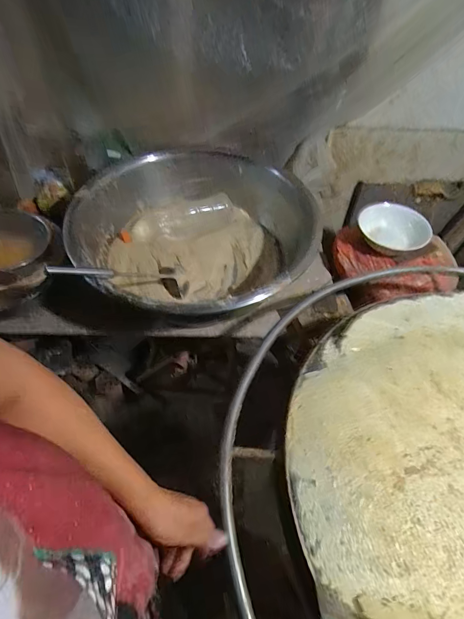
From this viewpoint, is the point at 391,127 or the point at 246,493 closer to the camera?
the point at 391,127

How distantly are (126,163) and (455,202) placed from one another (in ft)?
3.552

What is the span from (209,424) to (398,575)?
3.014ft

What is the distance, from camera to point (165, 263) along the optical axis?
3.139ft

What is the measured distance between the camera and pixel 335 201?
1191mm

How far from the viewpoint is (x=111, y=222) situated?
1051 mm

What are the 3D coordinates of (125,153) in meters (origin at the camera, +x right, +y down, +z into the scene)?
(-0.318, -0.465, 1.043)

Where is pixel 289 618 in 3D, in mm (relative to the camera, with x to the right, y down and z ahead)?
(137, 738, 834)

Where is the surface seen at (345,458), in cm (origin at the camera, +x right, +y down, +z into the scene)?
(16.1, 21.0, 49.3)

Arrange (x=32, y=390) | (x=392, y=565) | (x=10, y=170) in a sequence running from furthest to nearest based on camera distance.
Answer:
(x=10, y=170)
(x=392, y=565)
(x=32, y=390)

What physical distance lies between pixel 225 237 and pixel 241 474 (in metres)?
0.840

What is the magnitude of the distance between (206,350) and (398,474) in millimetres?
1084

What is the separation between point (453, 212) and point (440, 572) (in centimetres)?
115.7

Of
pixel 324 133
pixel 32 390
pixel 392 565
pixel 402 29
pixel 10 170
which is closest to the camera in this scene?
pixel 32 390

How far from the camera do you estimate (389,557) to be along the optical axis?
16.74 inches

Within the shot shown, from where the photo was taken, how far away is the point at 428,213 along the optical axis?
1.215 meters

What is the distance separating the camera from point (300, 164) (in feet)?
3.436

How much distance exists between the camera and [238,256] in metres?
1.025

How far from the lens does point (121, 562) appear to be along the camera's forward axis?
349 millimetres

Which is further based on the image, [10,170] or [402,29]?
[10,170]

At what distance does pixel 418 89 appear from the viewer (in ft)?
3.066

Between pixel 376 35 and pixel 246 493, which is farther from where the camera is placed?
pixel 246 493

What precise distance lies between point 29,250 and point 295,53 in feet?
2.760
